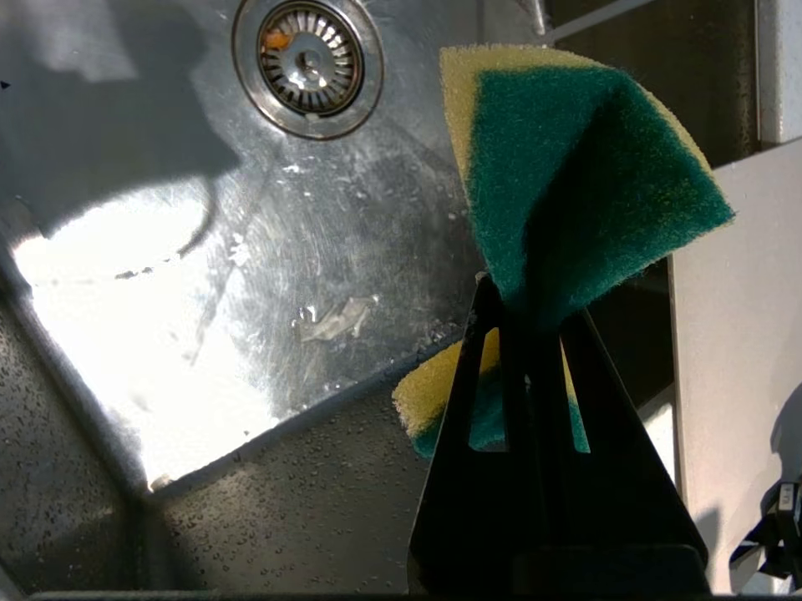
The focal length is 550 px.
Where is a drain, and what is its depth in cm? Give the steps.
Location: (306, 42)
Edge pixels: (236, 69), (382, 69)
Span in pixels = 382 - 236 = 146 px
Physical span ≈ 11.2 cm
Depth = focal length × physical span / span in pixels = 550 × 11.2 / 146 = 42.2 cm
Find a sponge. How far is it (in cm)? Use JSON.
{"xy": [592, 189], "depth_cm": 9.4}
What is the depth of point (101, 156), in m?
0.35
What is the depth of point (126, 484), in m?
0.38
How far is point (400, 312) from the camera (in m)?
0.49
